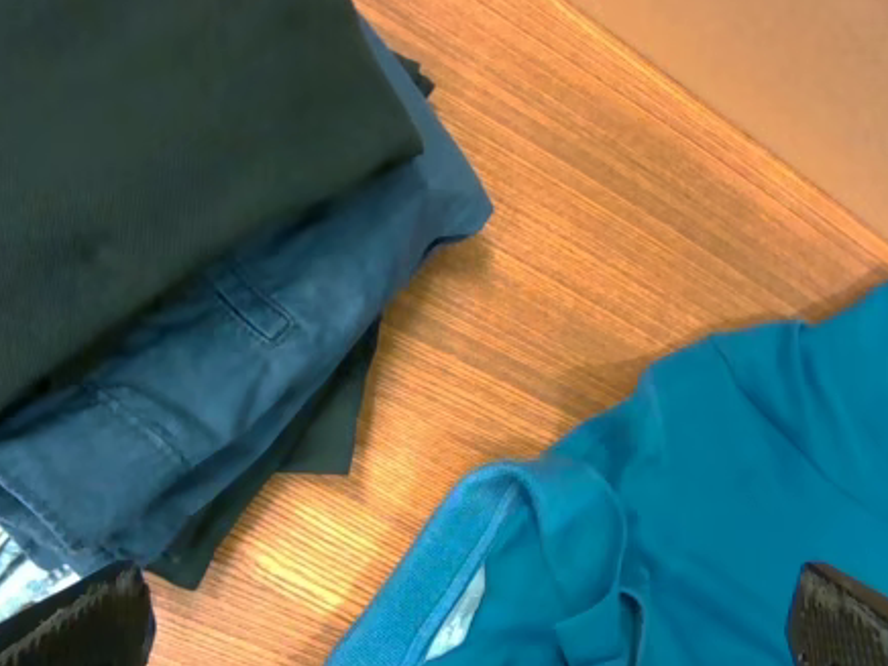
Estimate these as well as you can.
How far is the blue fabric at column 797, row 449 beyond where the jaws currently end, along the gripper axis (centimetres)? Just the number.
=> 26.8
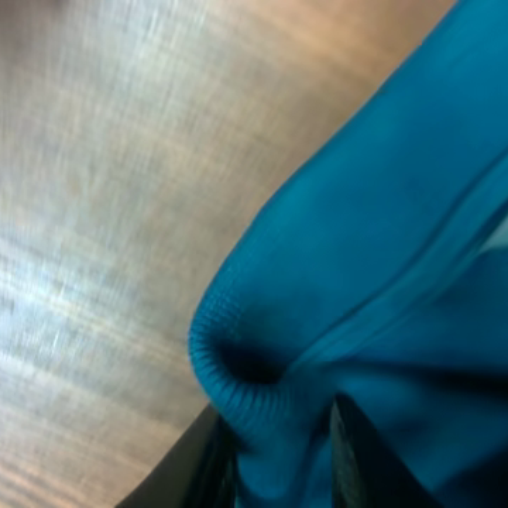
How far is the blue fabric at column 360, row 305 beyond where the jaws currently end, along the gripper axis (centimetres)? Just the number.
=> 1.1
